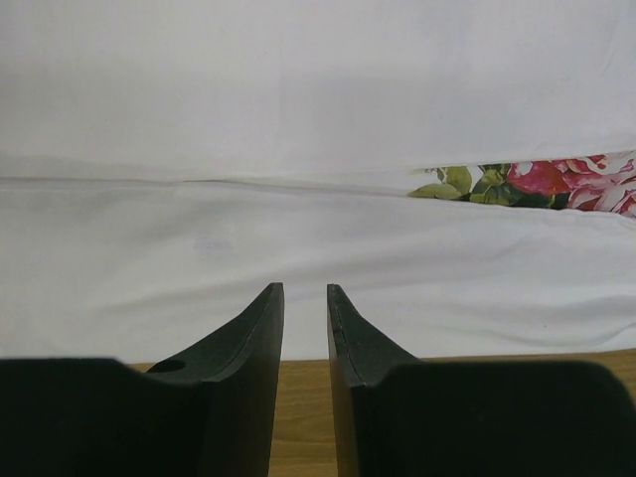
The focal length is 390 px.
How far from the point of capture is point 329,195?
0.214 meters

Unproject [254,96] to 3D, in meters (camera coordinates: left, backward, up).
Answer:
(0.033, -0.196, 0.074)

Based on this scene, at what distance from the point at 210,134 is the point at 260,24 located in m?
0.059

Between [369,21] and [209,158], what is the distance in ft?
0.347

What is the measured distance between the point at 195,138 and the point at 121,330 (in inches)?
4.69

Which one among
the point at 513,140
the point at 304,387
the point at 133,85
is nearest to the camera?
the point at 133,85

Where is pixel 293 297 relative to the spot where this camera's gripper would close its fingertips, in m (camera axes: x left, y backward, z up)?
(0.009, -0.078, -0.013)

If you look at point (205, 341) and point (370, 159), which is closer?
point (205, 341)

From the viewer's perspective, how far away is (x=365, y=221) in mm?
219

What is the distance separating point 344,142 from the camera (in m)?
0.207

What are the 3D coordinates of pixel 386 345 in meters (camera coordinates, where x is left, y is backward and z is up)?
(-0.015, -0.087, -0.023)

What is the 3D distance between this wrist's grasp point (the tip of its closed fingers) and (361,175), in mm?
89

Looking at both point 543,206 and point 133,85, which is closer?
point 133,85

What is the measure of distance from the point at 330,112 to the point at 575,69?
0.441 ft

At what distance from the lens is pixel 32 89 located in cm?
18.5

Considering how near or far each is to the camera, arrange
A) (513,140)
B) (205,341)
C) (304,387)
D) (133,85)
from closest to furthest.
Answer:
1. (205,341)
2. (133,85)
3. (513,140)
4. (304,387)

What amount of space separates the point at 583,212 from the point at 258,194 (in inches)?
7.52

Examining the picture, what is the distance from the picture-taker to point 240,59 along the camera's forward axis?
190 mm

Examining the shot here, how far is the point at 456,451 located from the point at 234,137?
0.633 ft

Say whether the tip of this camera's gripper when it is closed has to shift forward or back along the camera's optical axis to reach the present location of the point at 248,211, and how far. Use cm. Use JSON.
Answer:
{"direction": "forward", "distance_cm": 6.3}

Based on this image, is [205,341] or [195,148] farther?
[195,148]

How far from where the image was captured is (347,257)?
0.224 m

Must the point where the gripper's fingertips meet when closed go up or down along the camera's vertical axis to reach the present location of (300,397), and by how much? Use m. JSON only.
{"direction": "down", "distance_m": 0.081}

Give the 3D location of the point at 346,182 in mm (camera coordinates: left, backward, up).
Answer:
(-14, -213, 33)

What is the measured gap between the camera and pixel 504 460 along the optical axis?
0.029m

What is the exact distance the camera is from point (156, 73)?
0.617 feet

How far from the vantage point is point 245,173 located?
0.206 metres
